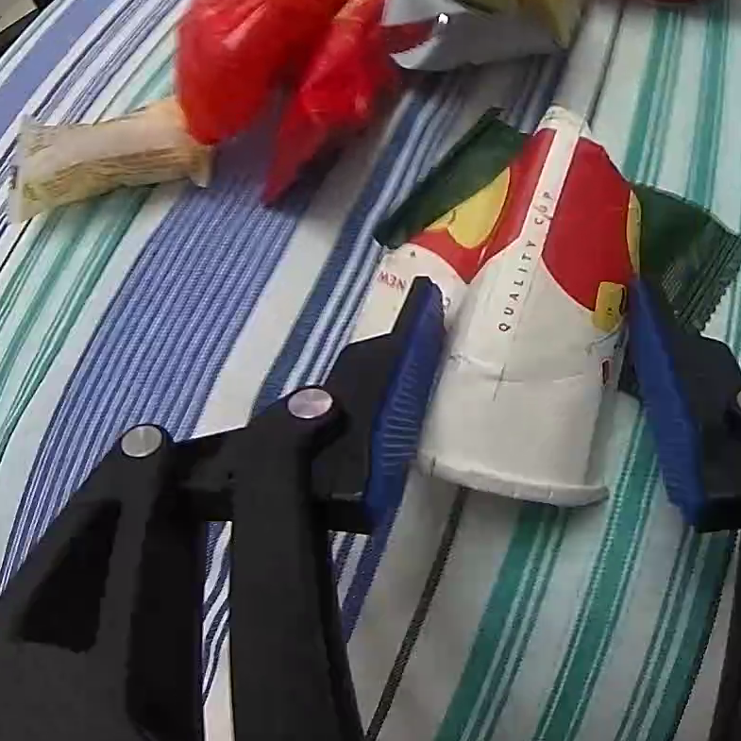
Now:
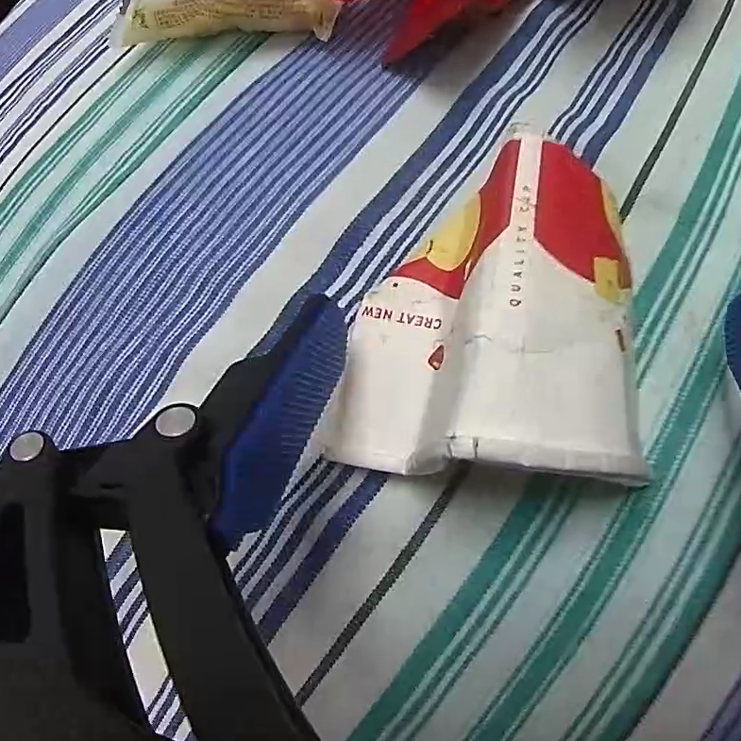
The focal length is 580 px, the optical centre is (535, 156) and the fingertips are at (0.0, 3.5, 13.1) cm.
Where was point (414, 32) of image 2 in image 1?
[286, 168]
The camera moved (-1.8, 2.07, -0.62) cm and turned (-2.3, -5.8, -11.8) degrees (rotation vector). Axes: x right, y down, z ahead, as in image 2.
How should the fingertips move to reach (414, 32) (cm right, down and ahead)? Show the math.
Match in image 1: (286, 168)
Lens distortion: significant, but it mostly cancels in the depth
Corrected for the turn = (286, 168) rotated by (2.3, 5.8, 11.8) degrees = (357, 101)
Disparity in y = 101 - 32 = 69 px
Pixels from centre = 101 - 156 = -55 px
Depth = (focal length * move down - pixels from centre * move ahead) / disparity = (580 * 2.07 - (-55) * (-0.62)) / 69 = (1200.6 - 34.1) / 69 = 1166.5 / 69 = 16.9 cm
Right of the camera ~ -3.7 cm
Down from the camera ~ -3.8 cm
From the fingertips = (right, down, depth) - fingertips = (-3.7, -3.8, 16.9) - (0.0, 3.5, 13.1) = (-3.7, -7.3, 3.8) cm
Would the fingertips close on that exact spot? no
